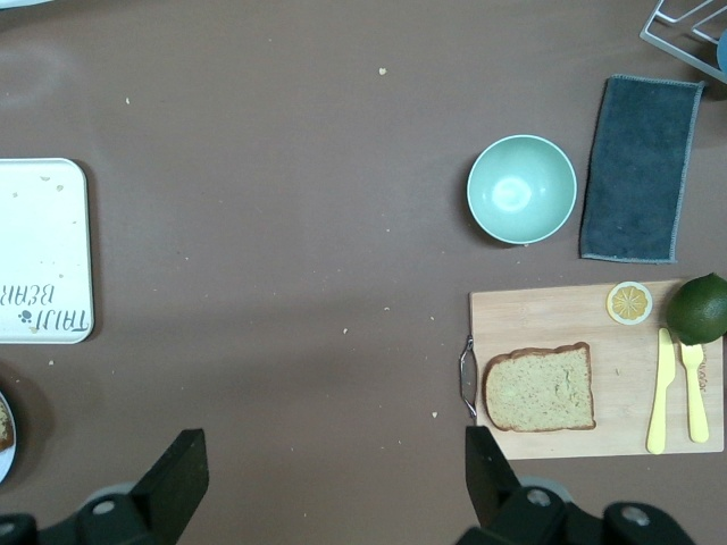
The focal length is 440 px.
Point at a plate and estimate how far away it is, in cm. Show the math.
Pixel: (47, 300)
Edge pixels: (46, 159), (46, 343)
Size in the image = 343 − 159 = 184 px
True size ≈ 26.4 cm
Depth = focal length × true size / size in the image = 440 × 26.4 / 184 = 63.1 cm
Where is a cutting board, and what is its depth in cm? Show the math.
Pixel: (551, 317)
Edge pixels: (477, 375), (655, 367)
Size in the image = √((655 − 477)² + (375 − 367)²) = 178 px
True size ≈ 23.7 cm
Depth = focal length × true size / size in the image = 440 × 23.7 / 178 = 58.6 cm
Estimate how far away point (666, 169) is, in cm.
57.1
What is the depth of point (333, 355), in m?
0.617
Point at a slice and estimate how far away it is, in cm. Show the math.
Pixel: (536, 386)
Edge pixels: (484, 394), (590, 385)
Size in the image = √((590 − 484)² + (394 − 385)²) = 106 px
True size ≈ 14.2 cm
Depth = focal length × true size / size in the image = 440 × 14.2 / 106 = 58.9 cm
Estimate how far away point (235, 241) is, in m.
0.613
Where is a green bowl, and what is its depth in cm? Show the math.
Pixel: (520, 184)
Edge pixels: (483, 228), (560, 150)
Size in the image = √((560 − 483)² + (228 − 150)²) = 110 px
True size ≈ 13.2 cm
Depth = focal length × true size / size in the image = 440 × 13.2 / 110 = 52.8 cm
